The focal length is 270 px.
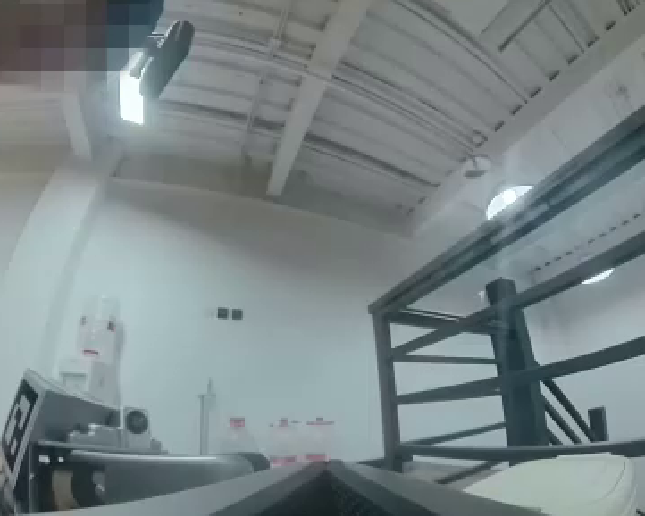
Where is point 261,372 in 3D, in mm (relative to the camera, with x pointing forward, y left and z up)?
(2278, 567, -1026)

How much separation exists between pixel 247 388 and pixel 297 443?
0.66 metres

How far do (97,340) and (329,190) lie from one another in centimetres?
321.5

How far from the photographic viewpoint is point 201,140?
9.971ft

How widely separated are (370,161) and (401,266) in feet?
4.69

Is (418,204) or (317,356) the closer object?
(317,356)

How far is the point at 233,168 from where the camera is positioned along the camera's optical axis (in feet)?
11.16

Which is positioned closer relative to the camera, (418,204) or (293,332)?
(293,332)

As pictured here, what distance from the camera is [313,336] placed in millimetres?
2638

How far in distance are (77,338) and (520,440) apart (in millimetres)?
3176

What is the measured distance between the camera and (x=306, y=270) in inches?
119.86

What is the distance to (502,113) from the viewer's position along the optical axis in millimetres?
2758

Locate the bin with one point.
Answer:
(567, 488)

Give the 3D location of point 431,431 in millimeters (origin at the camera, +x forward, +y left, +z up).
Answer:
(2387, -1201, -1826)

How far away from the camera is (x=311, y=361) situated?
248.5 centimetres

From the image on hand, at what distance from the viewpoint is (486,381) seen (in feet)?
2.12

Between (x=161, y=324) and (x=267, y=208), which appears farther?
(x=267, y=208)

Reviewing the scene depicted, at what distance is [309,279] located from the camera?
3.00m
